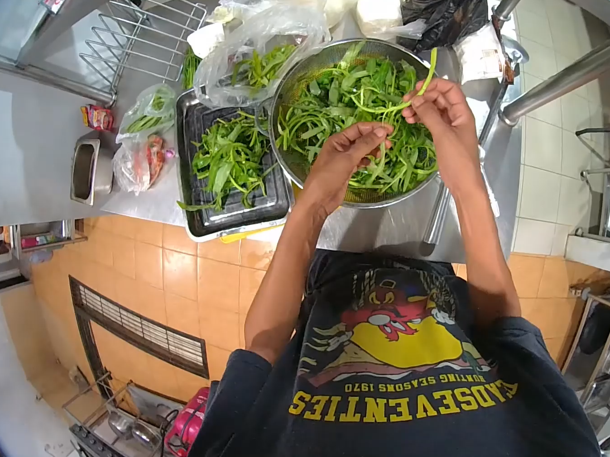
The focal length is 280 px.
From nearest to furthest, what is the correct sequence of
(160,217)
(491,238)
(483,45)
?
(491,238) < (483,45) < (160,217)

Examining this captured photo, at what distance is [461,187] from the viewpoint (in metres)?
0.275

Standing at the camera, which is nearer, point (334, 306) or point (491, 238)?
point (491, 238)

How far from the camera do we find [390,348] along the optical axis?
0.892 feet

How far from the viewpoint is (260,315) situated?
0.375 m

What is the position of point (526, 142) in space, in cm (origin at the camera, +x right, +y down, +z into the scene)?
(122.0, -49.0, 114.2)

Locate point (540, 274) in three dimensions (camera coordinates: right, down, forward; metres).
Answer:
(1.344, 0.291, 1.169)

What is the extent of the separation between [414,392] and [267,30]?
56.0 cm

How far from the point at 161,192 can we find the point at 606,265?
1.922 m

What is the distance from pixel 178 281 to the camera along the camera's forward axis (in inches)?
65.91

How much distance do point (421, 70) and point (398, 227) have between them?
0.307 metres

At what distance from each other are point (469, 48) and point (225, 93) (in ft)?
1.628

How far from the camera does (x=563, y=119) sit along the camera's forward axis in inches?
41.63

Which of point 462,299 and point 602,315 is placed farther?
point 602,315

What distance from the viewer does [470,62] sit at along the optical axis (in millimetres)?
412

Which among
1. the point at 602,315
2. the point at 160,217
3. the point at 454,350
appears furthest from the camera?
the point at 602,315

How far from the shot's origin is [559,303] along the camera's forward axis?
3.839 ft

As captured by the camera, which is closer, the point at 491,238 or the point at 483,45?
the point at 491,238

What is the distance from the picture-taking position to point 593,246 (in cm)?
87.8

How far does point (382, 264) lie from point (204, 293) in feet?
4.719

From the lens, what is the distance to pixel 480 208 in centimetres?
27.2

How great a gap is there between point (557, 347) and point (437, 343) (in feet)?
6.339

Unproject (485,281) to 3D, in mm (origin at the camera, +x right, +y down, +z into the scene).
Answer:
(227, 72, 297)
